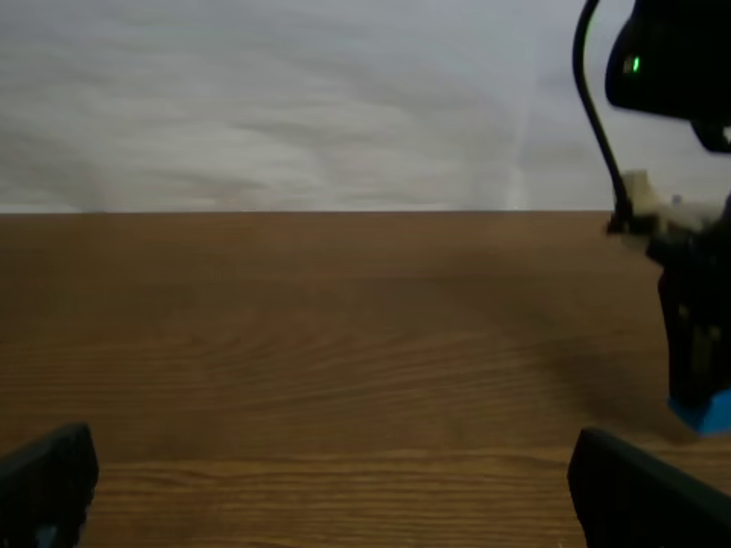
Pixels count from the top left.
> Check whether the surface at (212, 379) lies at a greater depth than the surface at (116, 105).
Nope.
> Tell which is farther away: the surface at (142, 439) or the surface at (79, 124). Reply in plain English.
The surface at (79, 124) is farther.
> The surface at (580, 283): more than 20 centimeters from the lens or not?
Yep.
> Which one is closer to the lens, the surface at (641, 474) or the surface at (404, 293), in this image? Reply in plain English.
Pretty sure it's the surface at (641, 474).
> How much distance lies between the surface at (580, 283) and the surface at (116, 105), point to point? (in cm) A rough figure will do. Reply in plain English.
That's roughly 54 centimeters.
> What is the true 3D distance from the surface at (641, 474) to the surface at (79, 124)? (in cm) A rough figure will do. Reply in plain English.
My estimate is 64 centimeters.
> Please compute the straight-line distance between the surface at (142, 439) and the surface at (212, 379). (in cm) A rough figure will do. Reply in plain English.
About 7 centimeters, straight-line.
